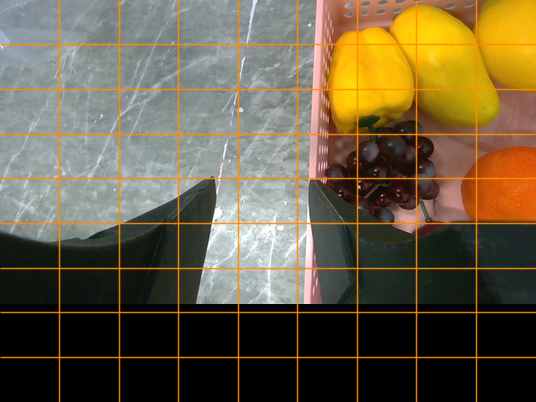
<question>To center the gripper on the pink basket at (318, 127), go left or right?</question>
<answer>right</answer>
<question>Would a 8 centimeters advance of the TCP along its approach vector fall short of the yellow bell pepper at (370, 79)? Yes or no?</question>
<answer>yes</answer>
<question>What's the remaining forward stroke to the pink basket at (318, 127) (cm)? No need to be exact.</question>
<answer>approx. 7 centimeters</answer>
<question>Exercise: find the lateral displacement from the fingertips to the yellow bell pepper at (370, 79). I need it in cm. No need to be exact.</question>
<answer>right by 8 centimeters</answer>
